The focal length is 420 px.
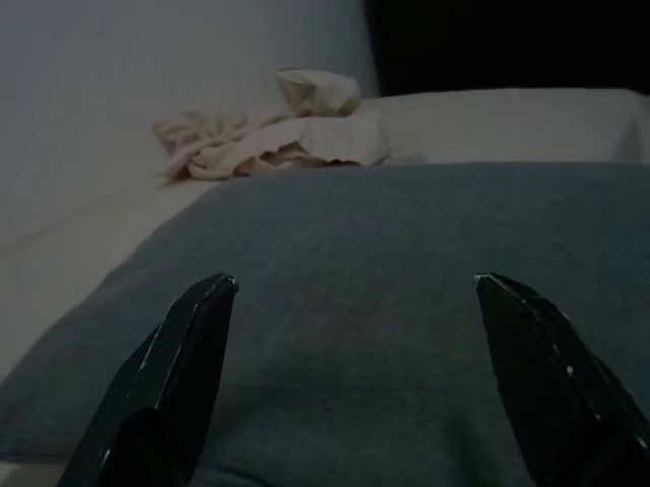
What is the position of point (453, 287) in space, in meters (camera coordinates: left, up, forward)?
(-0.053, -0.020, 0.175)

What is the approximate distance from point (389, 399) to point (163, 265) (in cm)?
15.3

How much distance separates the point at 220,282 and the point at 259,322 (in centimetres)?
8.6

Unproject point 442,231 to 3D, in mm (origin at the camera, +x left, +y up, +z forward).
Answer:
(-56, 5, 203)

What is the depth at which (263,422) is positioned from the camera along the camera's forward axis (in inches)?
6.46

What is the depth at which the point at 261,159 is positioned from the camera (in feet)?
2.359

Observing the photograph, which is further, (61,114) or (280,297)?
(61,114)

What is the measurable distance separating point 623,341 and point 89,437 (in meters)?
0.165

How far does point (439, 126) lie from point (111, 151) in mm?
674

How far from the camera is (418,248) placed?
0.196 metres

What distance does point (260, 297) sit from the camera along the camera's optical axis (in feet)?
0.636

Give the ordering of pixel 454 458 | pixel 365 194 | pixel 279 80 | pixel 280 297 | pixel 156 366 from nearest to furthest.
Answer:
pixel 156 366 < pixel 454 458 < pixel 280 297 < pixel 365 194 < pixel 279 80

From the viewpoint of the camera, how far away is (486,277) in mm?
109

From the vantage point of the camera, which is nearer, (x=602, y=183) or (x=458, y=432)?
(x=458, y=432)

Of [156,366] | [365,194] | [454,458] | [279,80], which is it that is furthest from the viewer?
[279,80]

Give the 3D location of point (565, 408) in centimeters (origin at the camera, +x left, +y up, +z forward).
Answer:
(-4.2, -2.9, 7.2)

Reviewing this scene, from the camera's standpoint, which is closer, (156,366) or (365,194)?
(156,366)

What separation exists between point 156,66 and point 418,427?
0.982 m

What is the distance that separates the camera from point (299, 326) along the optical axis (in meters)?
0.178

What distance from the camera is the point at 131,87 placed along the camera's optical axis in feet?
2.914

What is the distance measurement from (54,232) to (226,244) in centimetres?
71.9

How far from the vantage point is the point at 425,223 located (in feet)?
0.690

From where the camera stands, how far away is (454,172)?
0.824ft
